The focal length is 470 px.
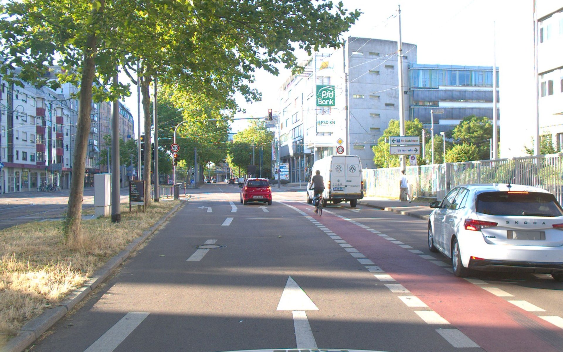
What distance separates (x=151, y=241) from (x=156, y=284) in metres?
4.80

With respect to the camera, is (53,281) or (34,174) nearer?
(53,281)

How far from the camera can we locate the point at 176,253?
950cm

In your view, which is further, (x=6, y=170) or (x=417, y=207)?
(x=6, y=170)

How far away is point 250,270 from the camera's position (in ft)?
25.7

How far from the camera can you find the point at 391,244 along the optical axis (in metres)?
10.8

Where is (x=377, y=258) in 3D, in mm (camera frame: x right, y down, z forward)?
(1735, 1548, 9006)

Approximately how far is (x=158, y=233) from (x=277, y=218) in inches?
214

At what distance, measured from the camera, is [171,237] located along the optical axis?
12034 mm

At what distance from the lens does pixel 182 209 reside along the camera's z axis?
884 inches

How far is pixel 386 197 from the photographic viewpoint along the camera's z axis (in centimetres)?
3162

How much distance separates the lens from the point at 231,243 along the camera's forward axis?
1078cm

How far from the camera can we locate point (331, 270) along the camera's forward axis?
768cm

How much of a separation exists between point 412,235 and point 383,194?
21.3 metres

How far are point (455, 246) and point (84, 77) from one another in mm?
8435

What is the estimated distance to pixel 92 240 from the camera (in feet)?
29.4

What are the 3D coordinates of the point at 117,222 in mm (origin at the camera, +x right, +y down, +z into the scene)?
(-5000, 1383, 14052)

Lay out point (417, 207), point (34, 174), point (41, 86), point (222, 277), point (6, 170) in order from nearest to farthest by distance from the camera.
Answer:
point (222, 277)
point (41, 86)
point (417, 207)
point (6, 170)
point (34, 174)

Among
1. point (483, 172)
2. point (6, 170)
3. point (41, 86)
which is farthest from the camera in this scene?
point (6, 170)

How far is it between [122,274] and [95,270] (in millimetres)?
456

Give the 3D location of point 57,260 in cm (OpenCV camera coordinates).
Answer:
(-358, 130, 742)

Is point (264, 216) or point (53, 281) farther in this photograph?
point (264, 216)

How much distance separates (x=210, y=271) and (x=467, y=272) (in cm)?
399
